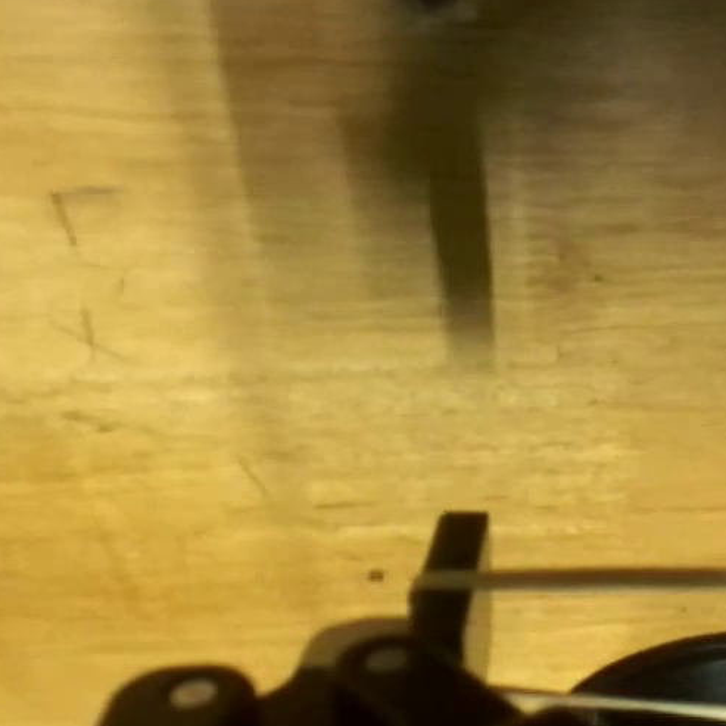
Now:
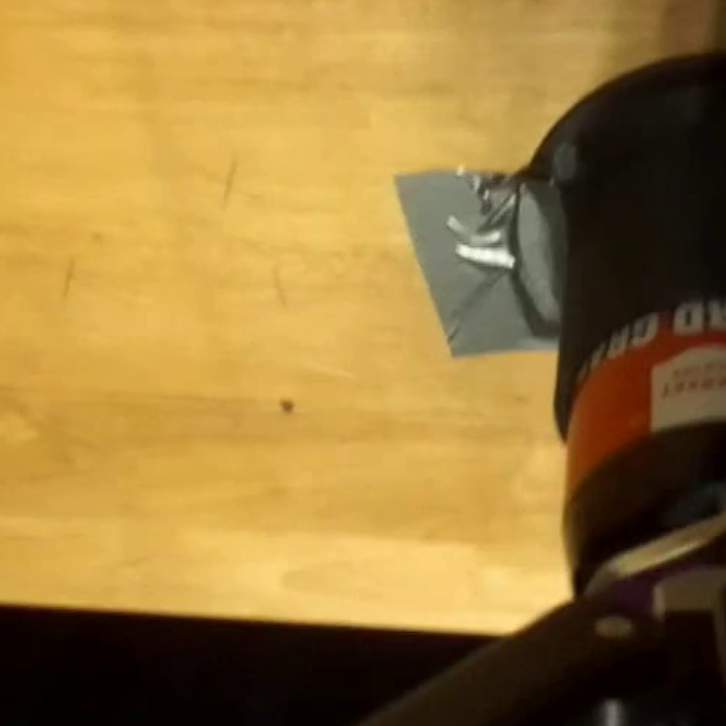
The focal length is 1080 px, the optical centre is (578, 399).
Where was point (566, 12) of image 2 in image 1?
[584, 615]
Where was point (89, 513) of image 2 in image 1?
out of view
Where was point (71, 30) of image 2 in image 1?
[94, 656]
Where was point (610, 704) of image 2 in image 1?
on the gripper
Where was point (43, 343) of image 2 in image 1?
out of view
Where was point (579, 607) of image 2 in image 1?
on the gripper
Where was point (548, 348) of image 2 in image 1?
out of view
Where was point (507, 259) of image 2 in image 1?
out of view
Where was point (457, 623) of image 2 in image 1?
out of view
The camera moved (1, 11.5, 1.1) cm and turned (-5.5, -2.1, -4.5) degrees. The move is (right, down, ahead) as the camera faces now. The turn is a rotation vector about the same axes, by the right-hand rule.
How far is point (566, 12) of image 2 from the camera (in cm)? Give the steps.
Same point in image 1: (584, 615)
Lens distortion: small
With the camera's turn undone = (584, 615) rotated by (5.5, 2.1, 4.5) degrees = (611, 510)
Disparity in y = 510 − 12 = 498 px
Pixels from centre = 510 − 399 = 111 px
Depth = (focal length × move down − pixels from centre × move ahead) ÷ disparity = (1080 × 11.5 − 111 × 1.1) ÷ 498 = (12420 − 122.1) ÷ 498 = 12297.9 ÷ 498 = 24.7 cm
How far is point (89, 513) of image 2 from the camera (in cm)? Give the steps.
Same point in image 1: out of view, so can't triangulate
Estimated depth ≈ 40.6 cm
